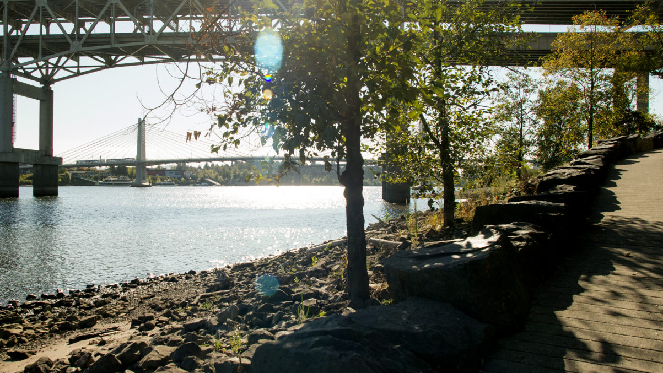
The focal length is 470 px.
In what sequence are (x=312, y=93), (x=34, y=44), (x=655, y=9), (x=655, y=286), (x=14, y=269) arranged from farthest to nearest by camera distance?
(x=34, y=44), (x=655, y=9), (x=14, y=269), (x=655, y=286), (x=312, y=93)

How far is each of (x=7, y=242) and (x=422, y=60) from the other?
22.0 m

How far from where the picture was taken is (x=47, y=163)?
2004 inches

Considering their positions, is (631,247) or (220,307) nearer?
(631,247)

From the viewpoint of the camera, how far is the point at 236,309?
7793mm

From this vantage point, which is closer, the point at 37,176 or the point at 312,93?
the point at 312,93

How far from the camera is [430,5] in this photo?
524 cm

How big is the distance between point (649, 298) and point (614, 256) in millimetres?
1730

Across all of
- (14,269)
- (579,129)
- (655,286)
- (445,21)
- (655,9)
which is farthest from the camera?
(655,9)

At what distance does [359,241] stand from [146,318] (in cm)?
500

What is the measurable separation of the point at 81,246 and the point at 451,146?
57.4 ft

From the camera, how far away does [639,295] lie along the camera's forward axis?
5470mm

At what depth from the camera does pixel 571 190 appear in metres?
8.36

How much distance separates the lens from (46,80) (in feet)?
153

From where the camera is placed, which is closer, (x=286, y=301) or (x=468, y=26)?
(x=286, y=301)

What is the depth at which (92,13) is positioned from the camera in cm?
4653

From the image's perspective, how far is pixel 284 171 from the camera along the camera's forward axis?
5.44 meters

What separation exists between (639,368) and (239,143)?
4.00 metres

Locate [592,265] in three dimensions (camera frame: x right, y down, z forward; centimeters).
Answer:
(333, 100, 666)

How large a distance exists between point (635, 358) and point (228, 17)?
4.85 metres

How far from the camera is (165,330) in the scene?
24.7 feet

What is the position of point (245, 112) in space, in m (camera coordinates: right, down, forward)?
(-0.96, -0.82, 5.07)

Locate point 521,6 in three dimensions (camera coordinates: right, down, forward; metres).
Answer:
(5.00, -4.87, 13.17)
